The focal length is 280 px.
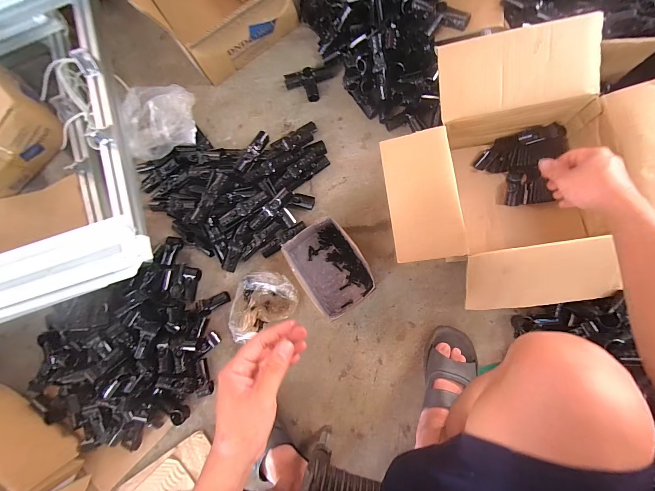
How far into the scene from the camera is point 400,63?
682mm

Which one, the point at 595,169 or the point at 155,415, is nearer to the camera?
the point at 595,169

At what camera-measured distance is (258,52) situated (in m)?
0.832

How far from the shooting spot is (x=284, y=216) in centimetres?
69.8

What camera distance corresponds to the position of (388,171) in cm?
59.4

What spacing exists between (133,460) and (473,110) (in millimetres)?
1127

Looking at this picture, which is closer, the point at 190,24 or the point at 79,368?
the point at 79,368

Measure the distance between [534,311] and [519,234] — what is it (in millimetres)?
174

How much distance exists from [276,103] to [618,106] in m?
0.752

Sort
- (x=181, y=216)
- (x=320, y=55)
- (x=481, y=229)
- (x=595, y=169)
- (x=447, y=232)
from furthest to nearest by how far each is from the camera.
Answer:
(x=320, y=55), (x=181, y=216), (x=481, y=229), (x=447, y=232), (x=595, y=169)

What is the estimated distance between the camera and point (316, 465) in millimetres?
470

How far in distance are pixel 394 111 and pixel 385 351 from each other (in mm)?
598

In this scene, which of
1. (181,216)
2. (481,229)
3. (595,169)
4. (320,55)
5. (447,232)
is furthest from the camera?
(320,55)

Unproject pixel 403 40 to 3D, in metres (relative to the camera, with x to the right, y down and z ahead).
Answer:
(0.184, -0.495, 0.680)

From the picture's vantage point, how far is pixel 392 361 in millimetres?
653

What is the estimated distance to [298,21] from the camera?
2.747 ft

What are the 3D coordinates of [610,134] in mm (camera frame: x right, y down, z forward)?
(560, -219, 558)

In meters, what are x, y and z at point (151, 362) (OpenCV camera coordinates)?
(-0.408, 0.272, 0.655)

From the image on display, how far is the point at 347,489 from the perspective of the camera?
0.451 meters

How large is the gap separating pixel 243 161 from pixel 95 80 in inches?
16.16

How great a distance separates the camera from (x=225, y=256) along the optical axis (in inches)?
27.68

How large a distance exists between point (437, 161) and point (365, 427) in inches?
23.82

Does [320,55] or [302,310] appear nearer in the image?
[302,310]
